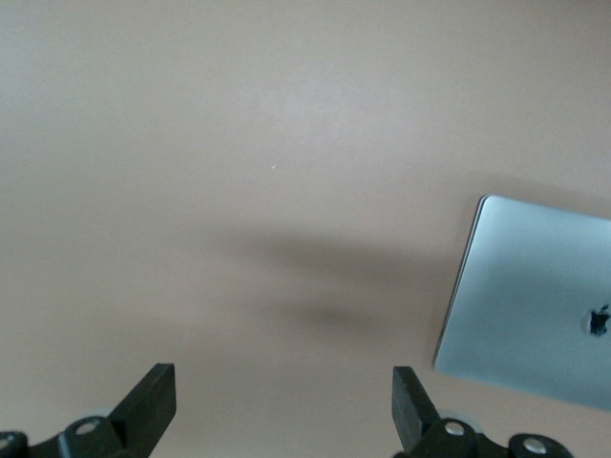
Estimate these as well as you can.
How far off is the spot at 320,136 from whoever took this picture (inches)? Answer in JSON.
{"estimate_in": 15.6}
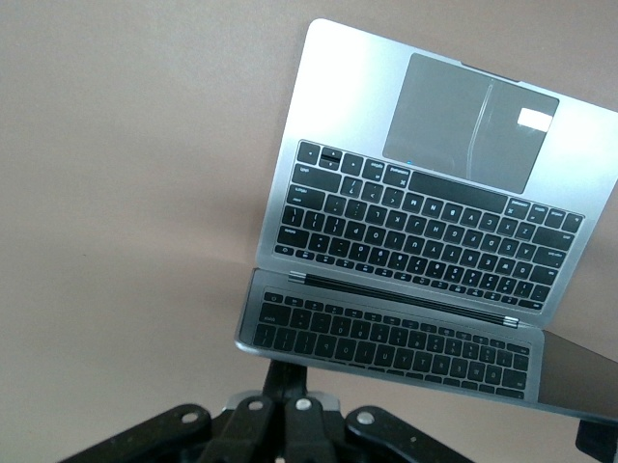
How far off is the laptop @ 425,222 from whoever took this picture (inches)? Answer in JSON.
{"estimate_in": 13.2}
